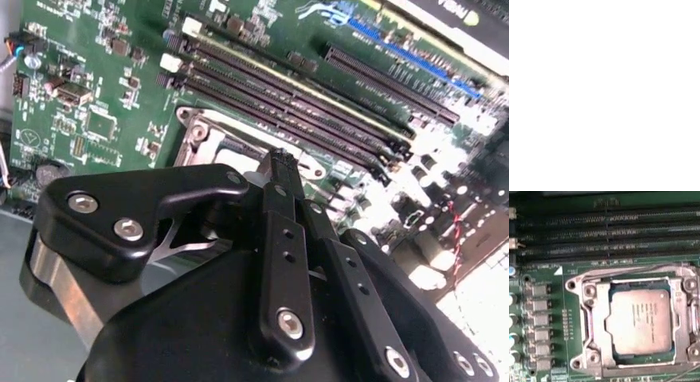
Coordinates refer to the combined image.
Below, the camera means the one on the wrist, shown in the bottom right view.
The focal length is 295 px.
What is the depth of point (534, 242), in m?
0.21
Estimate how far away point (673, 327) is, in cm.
20.1
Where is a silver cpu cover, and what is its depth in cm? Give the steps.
Position in the image: (692, 321)
Edges: (637, 266), (645, 374)
Size in pixels = sqrt((645 - 637)^2 + (374 - 266)^2) = 108 px
Physical size ≈ 7.6 cm
Depth = focal length * physical size / size in pixels = 295 * 7.6 / 108 = 20.8 cm
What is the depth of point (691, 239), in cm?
20.6
